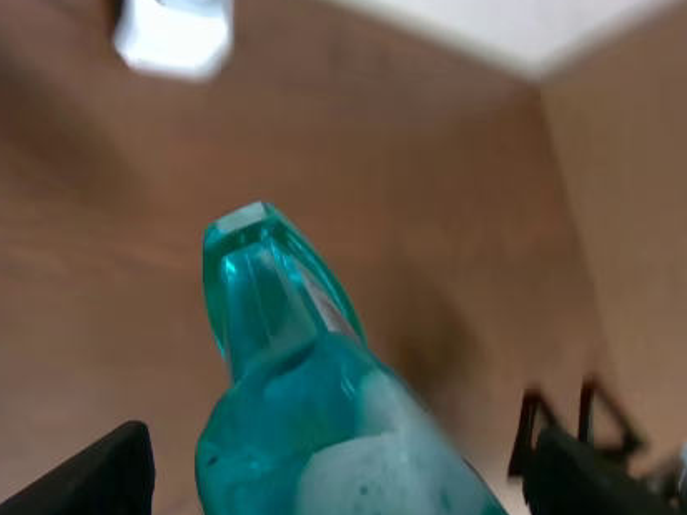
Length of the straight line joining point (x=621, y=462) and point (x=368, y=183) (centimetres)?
approx 38.5cm
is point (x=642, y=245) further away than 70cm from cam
yep
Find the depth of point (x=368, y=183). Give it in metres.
0.645m or so.
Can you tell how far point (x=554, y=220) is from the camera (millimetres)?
Around 945mm.
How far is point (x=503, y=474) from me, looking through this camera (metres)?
It's roughly 0.683m from the lens.
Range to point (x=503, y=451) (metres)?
That's 0.695m.
